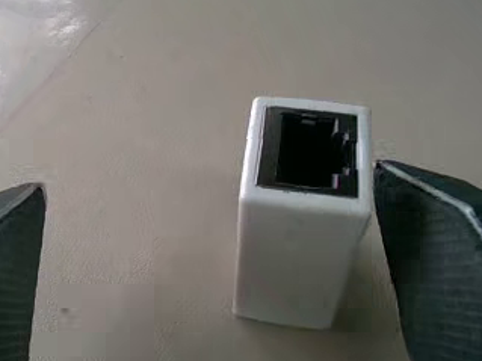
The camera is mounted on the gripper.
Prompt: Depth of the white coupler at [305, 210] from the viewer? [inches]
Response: 3 in.

